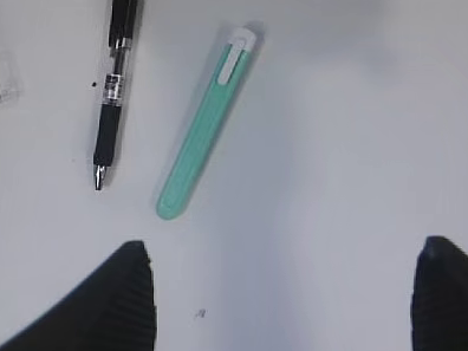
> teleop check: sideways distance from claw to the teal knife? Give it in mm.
40 left
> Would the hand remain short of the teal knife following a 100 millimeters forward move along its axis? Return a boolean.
True
